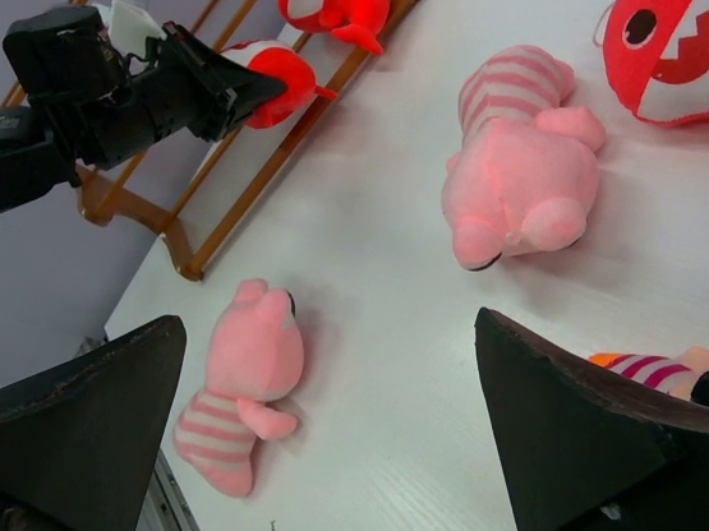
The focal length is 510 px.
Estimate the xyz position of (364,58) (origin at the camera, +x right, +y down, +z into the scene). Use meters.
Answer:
(0.013, -0.263, 0.635)

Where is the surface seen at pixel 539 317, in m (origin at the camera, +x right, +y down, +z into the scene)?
(0.134, 0.037, 0.367)

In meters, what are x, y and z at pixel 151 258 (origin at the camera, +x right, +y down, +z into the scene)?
(-0.350, -0.012, 0.861)

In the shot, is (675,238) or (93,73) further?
(93,73)

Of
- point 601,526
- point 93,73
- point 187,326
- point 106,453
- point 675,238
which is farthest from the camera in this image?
point 187,326

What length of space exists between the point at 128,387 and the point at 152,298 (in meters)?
0.74

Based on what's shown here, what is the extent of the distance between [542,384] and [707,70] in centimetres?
28.4

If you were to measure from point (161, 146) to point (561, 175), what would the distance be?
0.72 meters

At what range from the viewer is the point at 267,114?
51.8 cm

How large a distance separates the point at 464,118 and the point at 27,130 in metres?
0.35

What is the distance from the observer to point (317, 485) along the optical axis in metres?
0.43

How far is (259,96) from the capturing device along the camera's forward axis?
1.611 ft

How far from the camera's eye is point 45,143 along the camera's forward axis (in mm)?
382

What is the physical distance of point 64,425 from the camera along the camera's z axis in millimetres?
85

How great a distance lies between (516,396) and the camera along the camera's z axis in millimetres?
114

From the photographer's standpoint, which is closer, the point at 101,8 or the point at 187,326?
the point at 101,8

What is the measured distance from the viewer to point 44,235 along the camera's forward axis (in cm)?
80.6

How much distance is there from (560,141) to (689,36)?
0.09 m

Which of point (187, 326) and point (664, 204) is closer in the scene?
point (664, 204)

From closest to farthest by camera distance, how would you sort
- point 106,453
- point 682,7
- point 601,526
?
point 601,526
point 106,453
point 682,7

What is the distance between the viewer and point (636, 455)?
0.221ft

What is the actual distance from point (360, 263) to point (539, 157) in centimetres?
22.6

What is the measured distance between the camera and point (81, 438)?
0.09 meters
